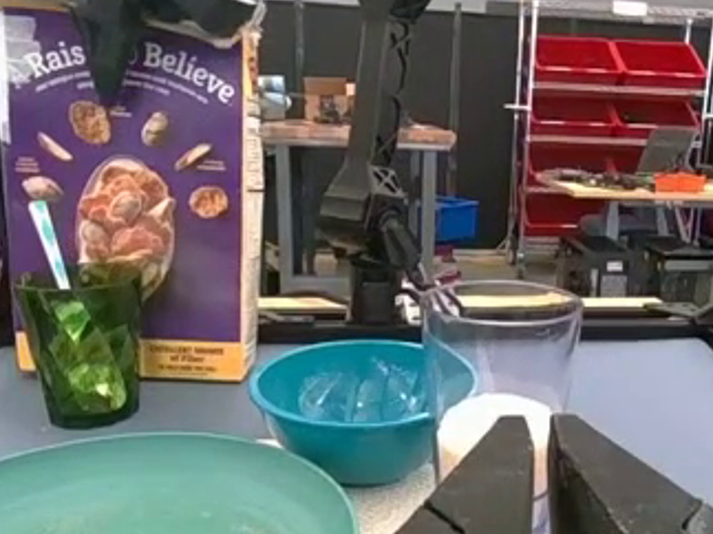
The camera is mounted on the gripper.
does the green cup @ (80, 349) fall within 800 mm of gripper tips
yes
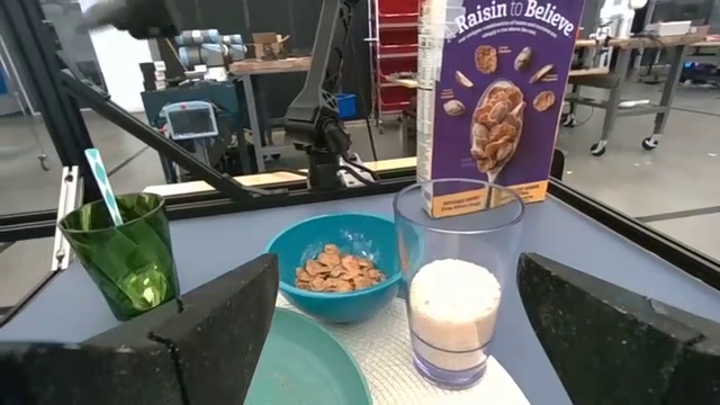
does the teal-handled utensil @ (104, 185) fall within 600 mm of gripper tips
yes
